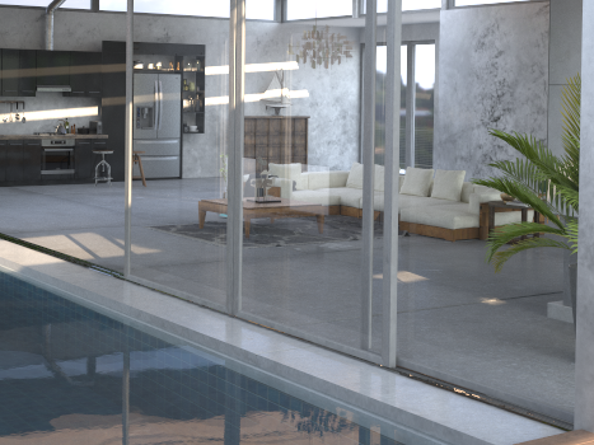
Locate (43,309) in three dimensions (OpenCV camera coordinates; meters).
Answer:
(-1.94, 0.66, 8.76)

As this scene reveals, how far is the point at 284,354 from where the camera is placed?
281 inches

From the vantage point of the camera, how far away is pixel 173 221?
354 inches

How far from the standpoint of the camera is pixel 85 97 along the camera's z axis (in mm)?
19968

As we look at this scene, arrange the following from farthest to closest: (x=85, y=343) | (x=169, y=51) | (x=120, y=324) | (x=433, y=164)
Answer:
(x=169, y=51)
(x=120, y=324)
(x=85, y=343)
(x=433, y=164)

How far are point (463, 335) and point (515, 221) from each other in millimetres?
773

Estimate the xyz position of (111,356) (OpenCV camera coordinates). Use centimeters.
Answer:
(-117, 84, 726)

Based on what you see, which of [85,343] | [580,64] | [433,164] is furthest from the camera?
[85,343]

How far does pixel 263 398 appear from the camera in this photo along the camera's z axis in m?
6.33

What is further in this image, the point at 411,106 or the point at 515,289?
the point at 411,106

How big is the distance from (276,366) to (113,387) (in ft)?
3.28

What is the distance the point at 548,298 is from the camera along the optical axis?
577 cm

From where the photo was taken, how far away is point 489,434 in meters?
5.52

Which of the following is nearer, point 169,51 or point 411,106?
point 411,106

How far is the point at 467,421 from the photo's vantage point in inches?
225

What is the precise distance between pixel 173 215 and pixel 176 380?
2.51 m

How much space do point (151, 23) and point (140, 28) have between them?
0.21m

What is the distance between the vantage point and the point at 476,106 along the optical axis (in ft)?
20.1

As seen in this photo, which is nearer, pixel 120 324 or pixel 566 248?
pixel 566 248

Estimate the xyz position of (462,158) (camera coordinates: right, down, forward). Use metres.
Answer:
(0.92, -0.36, 6.24)

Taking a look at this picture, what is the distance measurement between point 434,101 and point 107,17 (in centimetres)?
1455

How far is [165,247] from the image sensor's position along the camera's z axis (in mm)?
9118

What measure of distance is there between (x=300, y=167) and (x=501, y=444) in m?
2.67
